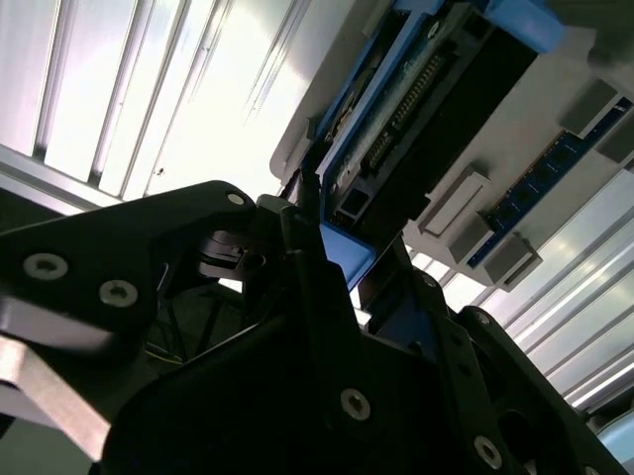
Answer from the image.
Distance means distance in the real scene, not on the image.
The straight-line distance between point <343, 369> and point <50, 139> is 295 millimeters.
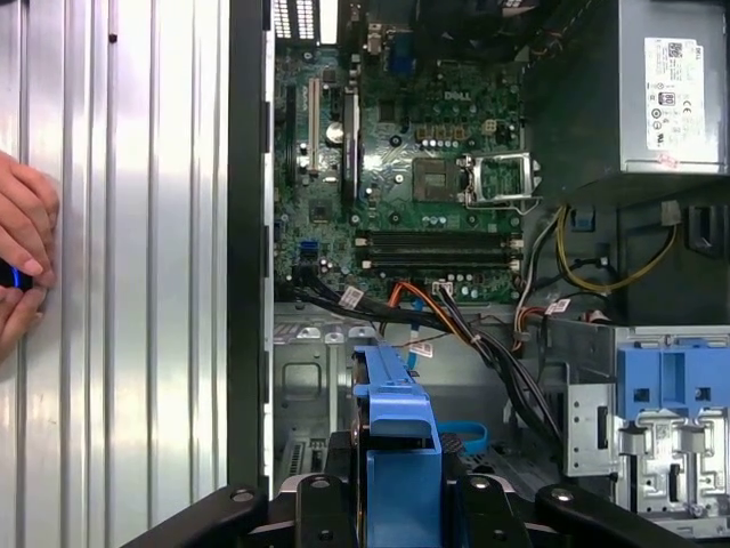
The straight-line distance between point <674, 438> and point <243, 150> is 338 millimeters.
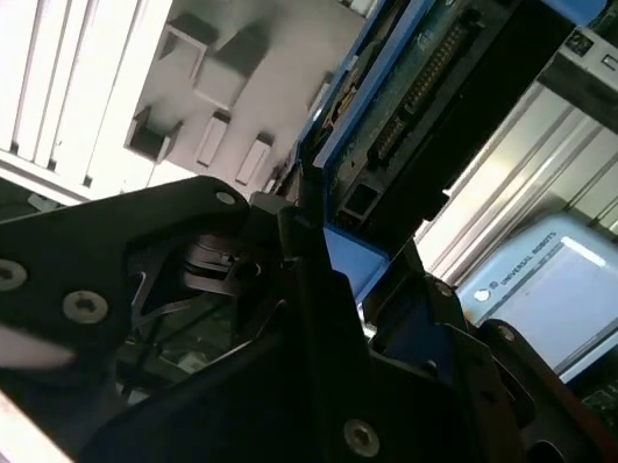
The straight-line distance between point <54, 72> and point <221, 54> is 242 millimeters.
